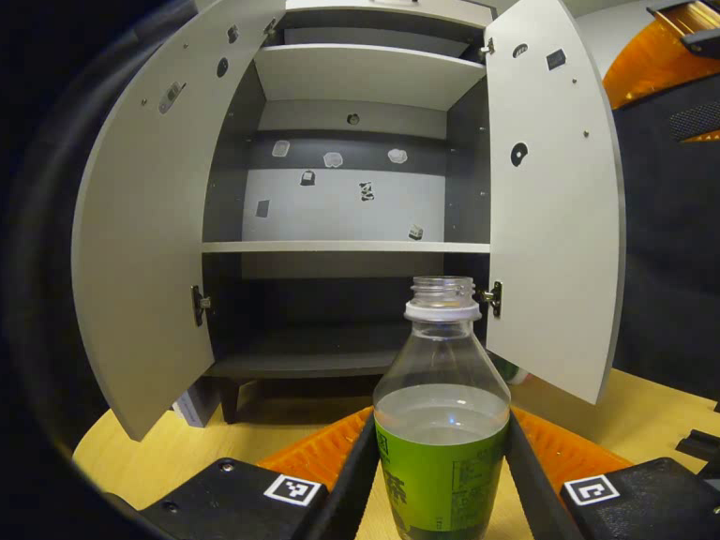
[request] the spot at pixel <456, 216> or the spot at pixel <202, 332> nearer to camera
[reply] The spot at pixel <202, 332>, by the look of it.
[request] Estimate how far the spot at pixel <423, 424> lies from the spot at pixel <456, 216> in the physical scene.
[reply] I'd say 0.602 m.
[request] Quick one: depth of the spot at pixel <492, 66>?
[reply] The camera is 0.412 m from the spot at pixel <492, 66>.
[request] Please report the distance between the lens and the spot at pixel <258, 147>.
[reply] Approximately 0.645 m.
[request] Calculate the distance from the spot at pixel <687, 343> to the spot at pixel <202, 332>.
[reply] About 1.475 m, straight-line.
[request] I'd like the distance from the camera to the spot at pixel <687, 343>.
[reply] Approximately 0.579 m.
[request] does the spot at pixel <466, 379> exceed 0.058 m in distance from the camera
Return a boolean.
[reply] True
